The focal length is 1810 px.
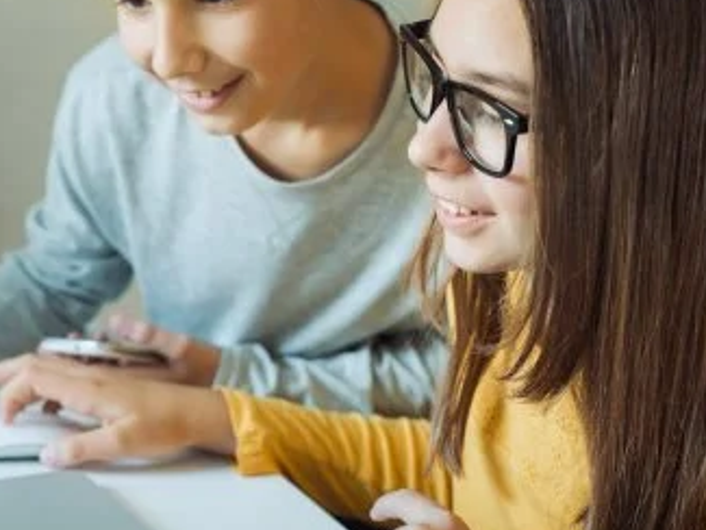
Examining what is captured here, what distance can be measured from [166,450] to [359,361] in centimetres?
25

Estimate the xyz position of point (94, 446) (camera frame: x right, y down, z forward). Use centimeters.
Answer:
(-18, 13, 125)

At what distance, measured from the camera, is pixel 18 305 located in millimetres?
1516

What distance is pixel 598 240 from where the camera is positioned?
97 centimetres

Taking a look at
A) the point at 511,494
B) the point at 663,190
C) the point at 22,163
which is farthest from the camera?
the point at 22,163

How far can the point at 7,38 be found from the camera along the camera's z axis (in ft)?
6.21

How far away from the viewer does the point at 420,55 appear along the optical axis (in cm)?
105

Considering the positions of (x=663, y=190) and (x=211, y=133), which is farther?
(x=211, y=133)

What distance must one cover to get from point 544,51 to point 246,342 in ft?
2.10

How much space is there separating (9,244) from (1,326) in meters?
0.49

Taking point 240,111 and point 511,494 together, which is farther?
point 240,111

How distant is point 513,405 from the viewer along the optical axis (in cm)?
117

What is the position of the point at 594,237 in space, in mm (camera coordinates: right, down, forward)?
(128, -14, 968)

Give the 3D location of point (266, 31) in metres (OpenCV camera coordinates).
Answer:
(-0.07, -0.18, 1.36)

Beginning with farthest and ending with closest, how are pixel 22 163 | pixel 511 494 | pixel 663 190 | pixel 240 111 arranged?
pixel 22 163
pixel 240 111
pixel 511 494
pixel 663 190

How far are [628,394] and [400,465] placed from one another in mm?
324

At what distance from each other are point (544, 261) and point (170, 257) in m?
0.62

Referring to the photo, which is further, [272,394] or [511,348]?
[272,394]

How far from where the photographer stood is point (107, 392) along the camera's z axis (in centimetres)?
128

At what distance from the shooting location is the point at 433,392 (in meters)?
1.45

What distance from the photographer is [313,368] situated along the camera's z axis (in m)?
1.45

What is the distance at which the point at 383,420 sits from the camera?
1.31 metres

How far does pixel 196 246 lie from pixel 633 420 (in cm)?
62
